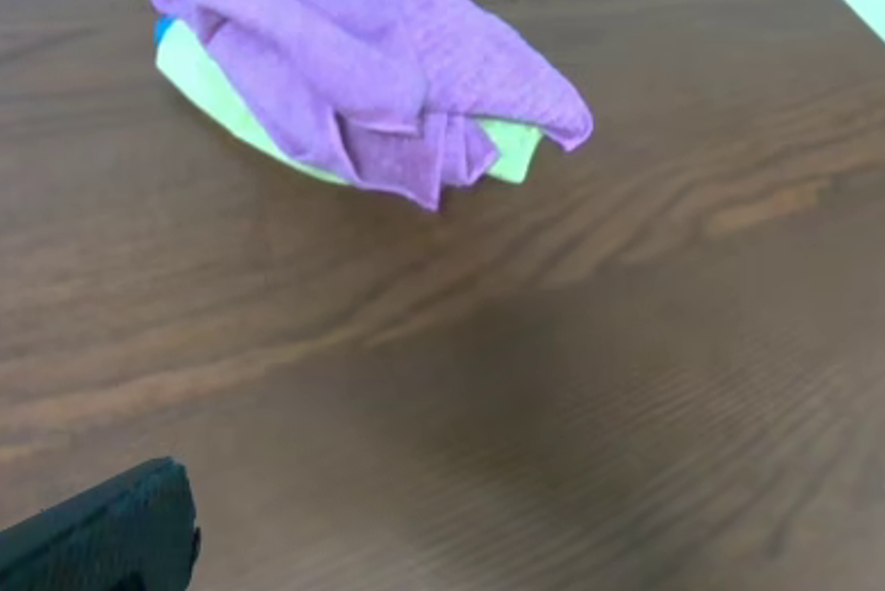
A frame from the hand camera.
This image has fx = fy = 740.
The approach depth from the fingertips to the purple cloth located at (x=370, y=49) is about 33 centimeters.
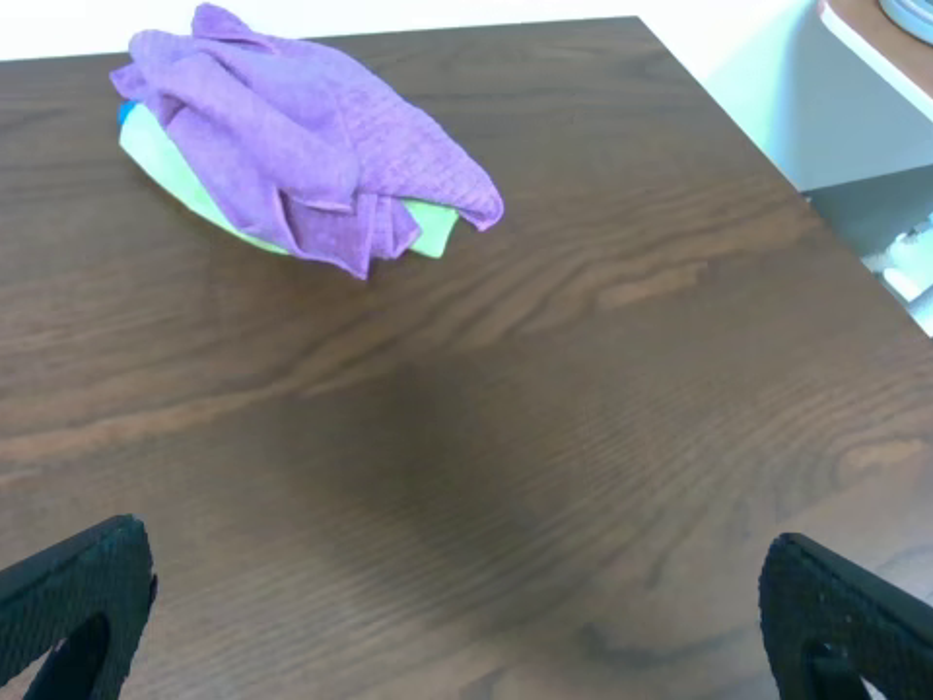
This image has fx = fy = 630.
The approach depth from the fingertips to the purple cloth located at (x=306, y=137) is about 32 centimeters.
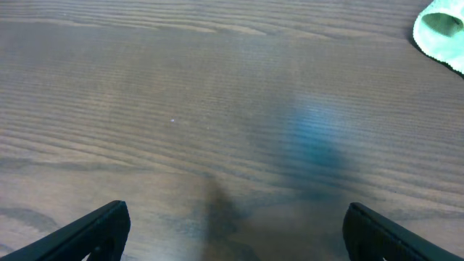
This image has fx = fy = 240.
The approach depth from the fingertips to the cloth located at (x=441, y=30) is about 20 centimeters.
